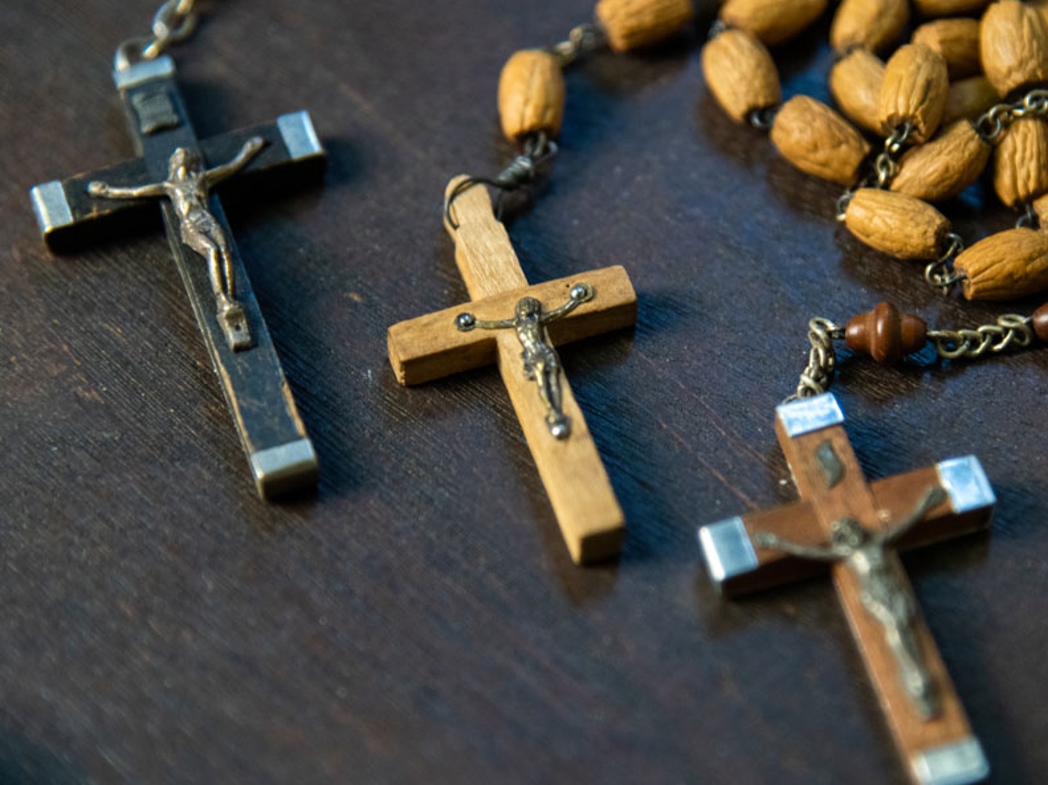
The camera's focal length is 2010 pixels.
[request] Longest dimension, the crucifix at (x=203, y=246) vs the crucified jesus figurine at (x=881, y=588): which is greater?
[reply] The crucifix
[request] Is the crucifix at (x=203, y=246) more than 0.04 m in width?
[reply] No
[request] Please work out how wide the oval wooden bead at (x=897, y=224) is.
[reply] About 0.006 m
[request] How far does the crucifix at (x=203, y=246) lie from the point of view of this shot?
[reply] About 0.210 m
[request] Please tell me the depth of the crucified jesus figurine at (x=881, y=588) as seen from the camera.
[reply] About 0.187 m
[request] how long is the thing, the oval wooden bead at (x=897, y=224)
[reply] About 0.011 m
